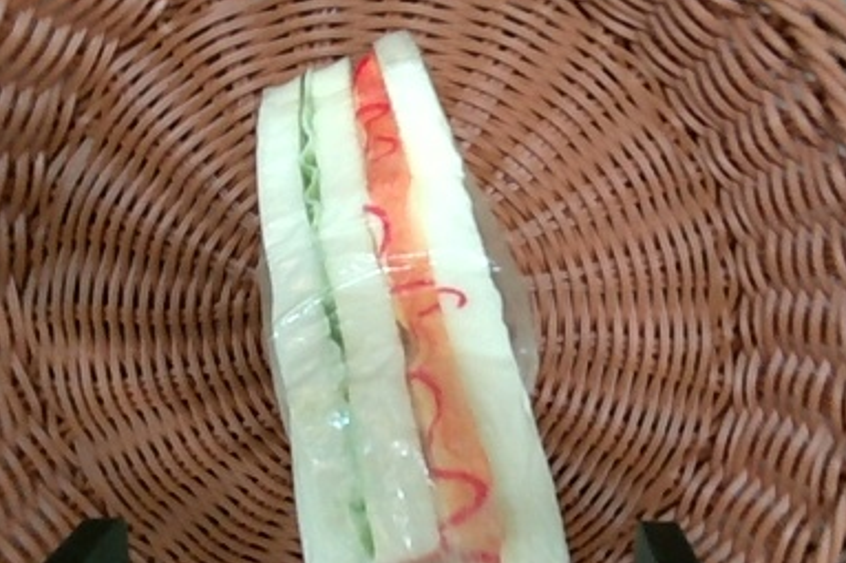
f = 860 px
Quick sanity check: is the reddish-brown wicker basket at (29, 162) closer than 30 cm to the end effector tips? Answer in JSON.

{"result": true}

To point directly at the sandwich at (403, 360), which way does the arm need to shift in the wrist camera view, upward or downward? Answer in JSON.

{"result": "up"}

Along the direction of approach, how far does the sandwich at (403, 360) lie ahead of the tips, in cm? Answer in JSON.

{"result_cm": 1.3}

